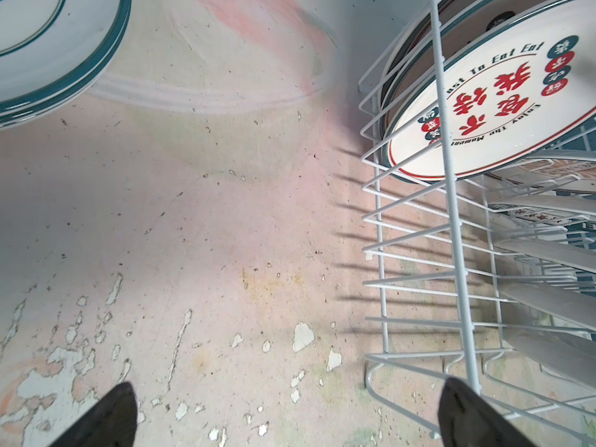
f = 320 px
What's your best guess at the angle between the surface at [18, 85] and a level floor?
26 degrees
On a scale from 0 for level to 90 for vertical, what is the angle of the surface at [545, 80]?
77 degrees
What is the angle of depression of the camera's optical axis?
54 degrees
